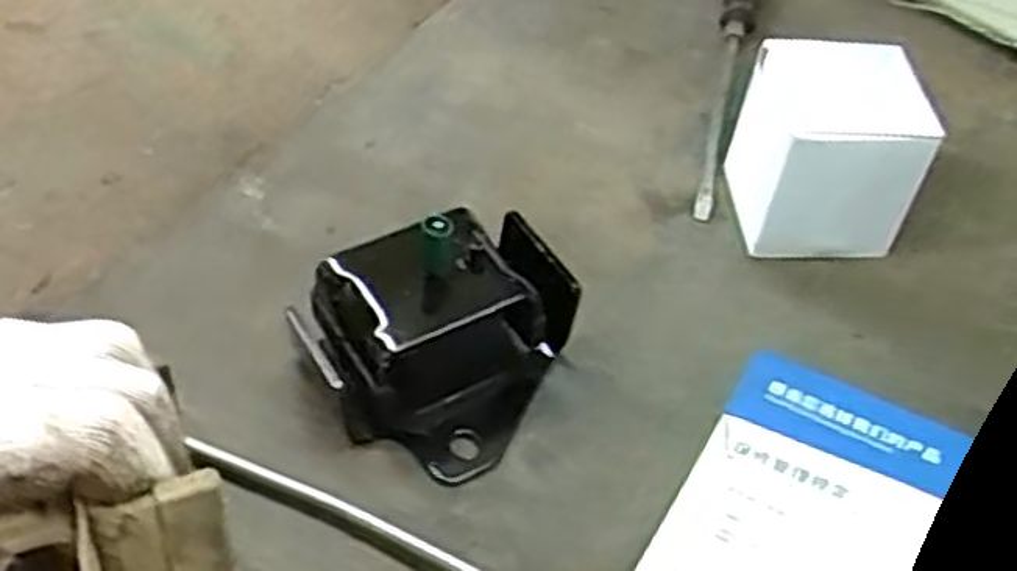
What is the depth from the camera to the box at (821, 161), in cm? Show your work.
Opposite edges: (727, 148), (939, 148)
Real size parallel to the image plane ≈ 10.1 cm
Apparent size = 939 − 727 = 212 px
Focal length ≈ 1050 px
Distance from the camera = focal length × real size / apparent size = 1050 × 10.1 / 212 = 50.0 cm
